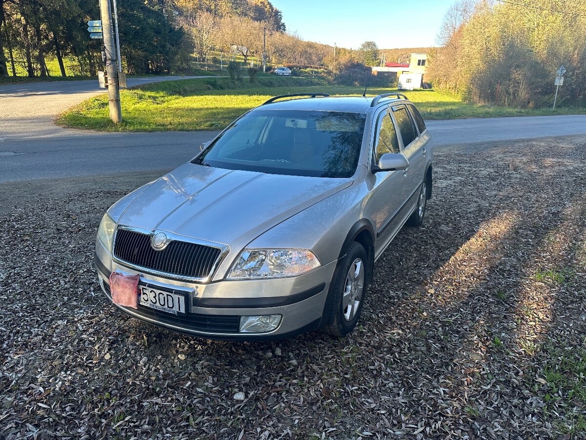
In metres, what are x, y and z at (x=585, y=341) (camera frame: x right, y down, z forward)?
(2.32, 0.96, 3.38)

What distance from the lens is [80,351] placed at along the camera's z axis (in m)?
3.14

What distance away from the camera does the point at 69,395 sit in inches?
107

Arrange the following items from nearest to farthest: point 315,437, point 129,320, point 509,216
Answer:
1. point 315,437
2. point 129,320
3. point 509,216

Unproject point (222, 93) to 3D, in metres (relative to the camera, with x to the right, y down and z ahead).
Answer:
(-5.74, -10.34, 35.03)

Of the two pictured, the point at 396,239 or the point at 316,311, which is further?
the point at 396,239

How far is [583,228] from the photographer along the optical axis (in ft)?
19.7

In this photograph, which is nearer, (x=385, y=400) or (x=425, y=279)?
(x=385, y=400)

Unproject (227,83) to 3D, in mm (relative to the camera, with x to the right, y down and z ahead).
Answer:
(-6459, -13523, 42375)

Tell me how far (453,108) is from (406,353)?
2825 cm

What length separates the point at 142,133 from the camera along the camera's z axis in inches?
551

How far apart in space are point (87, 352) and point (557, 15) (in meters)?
39.3

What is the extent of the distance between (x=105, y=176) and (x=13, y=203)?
2.03 m

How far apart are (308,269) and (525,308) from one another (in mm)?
2309

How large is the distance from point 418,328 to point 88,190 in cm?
600

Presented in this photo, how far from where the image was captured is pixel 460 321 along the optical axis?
11.9ft

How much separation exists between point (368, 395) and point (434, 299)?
153 cm

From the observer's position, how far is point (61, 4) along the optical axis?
26938mm

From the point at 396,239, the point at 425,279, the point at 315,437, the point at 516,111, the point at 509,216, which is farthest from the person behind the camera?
the point at 516,111

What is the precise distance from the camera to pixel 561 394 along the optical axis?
110 inches

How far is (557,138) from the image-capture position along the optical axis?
612 inches

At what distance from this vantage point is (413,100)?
3641 centimetres

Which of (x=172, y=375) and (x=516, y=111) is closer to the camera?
(x=172, y=375)
